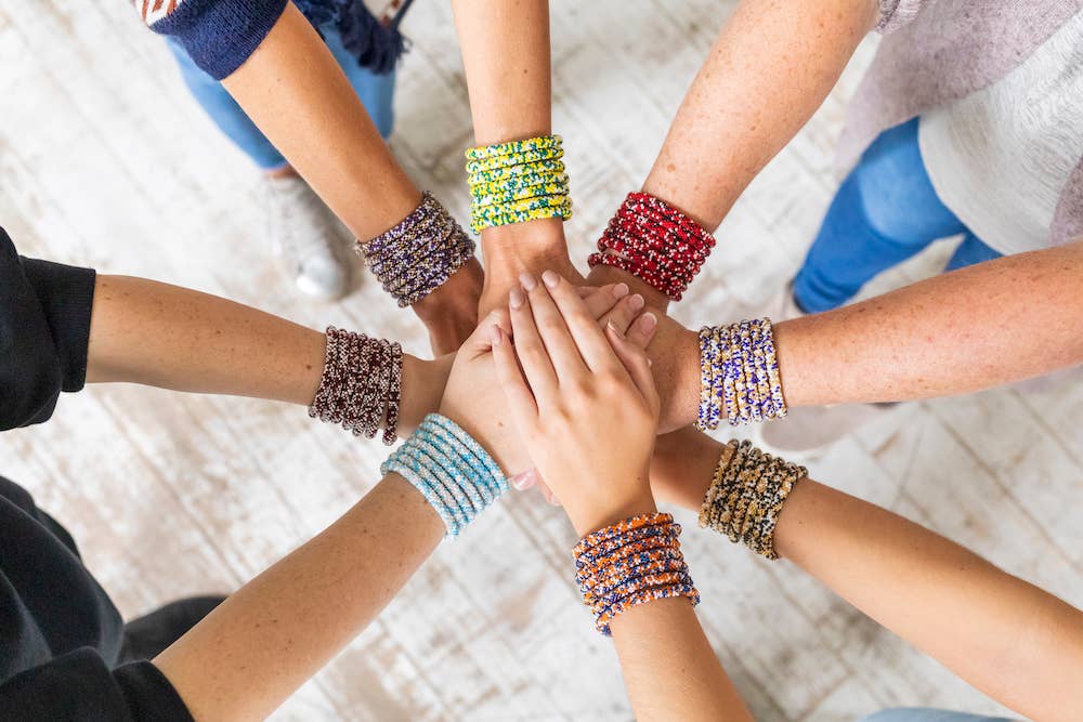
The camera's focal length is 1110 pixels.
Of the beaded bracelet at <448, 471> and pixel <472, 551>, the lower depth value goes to the beaded bracelet at <448, 471>.
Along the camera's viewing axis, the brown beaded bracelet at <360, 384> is 73.7 cm out.
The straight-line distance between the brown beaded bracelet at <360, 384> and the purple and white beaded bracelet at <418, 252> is 10.7 cm.
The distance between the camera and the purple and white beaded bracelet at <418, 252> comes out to 78.1 cm.
